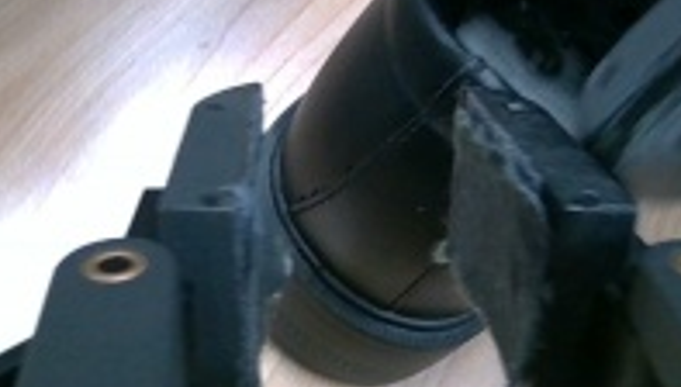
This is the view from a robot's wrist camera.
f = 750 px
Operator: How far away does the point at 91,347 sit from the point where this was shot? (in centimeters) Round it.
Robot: The camera is 6 centimeters from the point at 91,347.
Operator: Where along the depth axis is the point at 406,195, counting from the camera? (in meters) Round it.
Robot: Maybe 0.15 meters.
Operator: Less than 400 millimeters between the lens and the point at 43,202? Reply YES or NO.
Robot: YES.
